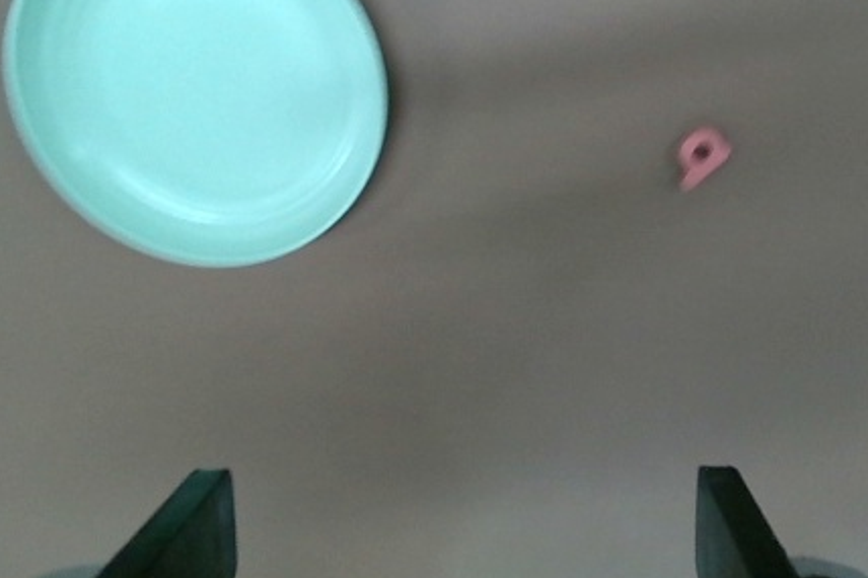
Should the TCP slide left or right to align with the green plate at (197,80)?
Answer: left
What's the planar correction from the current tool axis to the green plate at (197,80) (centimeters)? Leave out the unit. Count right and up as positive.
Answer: (-16.6, 9.7)
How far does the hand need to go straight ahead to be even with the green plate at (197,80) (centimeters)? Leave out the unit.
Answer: 27.6
